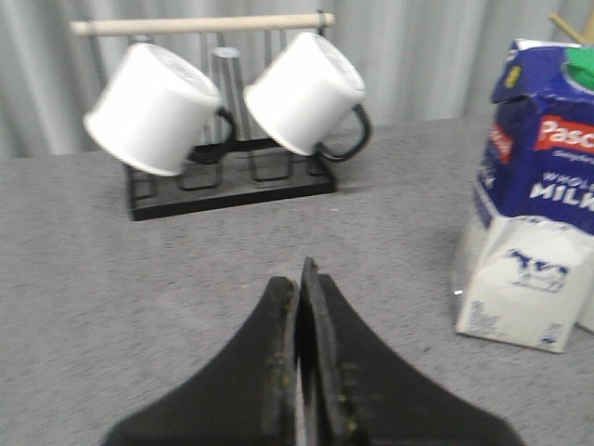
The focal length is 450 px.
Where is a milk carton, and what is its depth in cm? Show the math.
Pixel: (522, 278)
Edges: (510, 341), (570, 45)
Span in pixels = √((570 − 510)² + (341 − 45)²) = 302 px
True span ≈ 20.9 cm
Distance from the camera = focal length × true span ÷ span in pixels = 450 × 20.9 ÷ 302 = 31.1 cm
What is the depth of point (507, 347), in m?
0.346
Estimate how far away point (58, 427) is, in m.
0.285
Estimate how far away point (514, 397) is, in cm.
31.1
